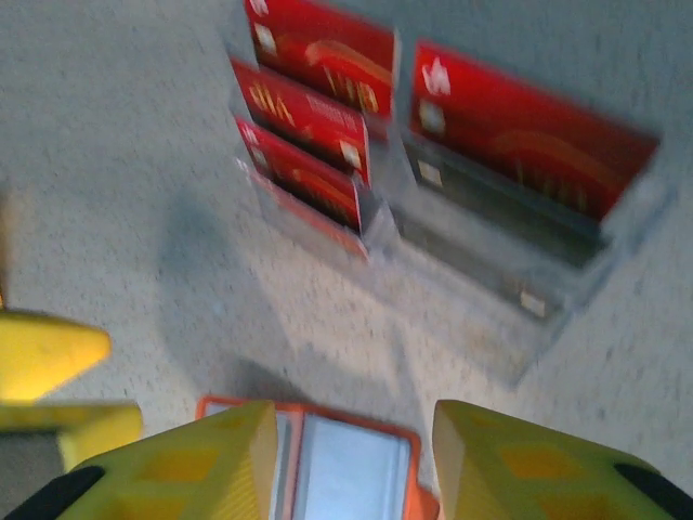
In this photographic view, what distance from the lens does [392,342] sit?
263 millimetres

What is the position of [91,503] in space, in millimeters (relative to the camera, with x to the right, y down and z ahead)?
(-34, 32, 56)

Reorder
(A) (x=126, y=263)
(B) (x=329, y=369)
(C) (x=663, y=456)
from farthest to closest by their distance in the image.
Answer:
1. (A) (x=126, y=263)
2. (B) (x=329, y=369)
3. (C) (x=663, y=456)

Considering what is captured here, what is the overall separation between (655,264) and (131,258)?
0.366 metres

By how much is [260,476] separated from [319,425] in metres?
0.197

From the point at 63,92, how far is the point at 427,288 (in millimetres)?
395

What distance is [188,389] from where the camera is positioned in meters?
0.323

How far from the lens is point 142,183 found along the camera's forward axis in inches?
13.93

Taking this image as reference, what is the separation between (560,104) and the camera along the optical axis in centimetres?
12.9

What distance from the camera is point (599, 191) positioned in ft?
0.468

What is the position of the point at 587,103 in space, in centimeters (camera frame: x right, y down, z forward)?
(13.0, -8.8, 22.8)

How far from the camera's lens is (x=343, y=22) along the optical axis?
16.5cm

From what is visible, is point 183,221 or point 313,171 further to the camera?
point 183,221

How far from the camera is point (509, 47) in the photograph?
246 mm

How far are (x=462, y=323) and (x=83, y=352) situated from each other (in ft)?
0.722

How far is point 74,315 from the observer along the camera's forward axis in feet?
1.241

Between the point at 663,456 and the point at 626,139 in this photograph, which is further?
the point at 663,456

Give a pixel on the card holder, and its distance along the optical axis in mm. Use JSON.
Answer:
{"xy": [347, 471], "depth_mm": 258}
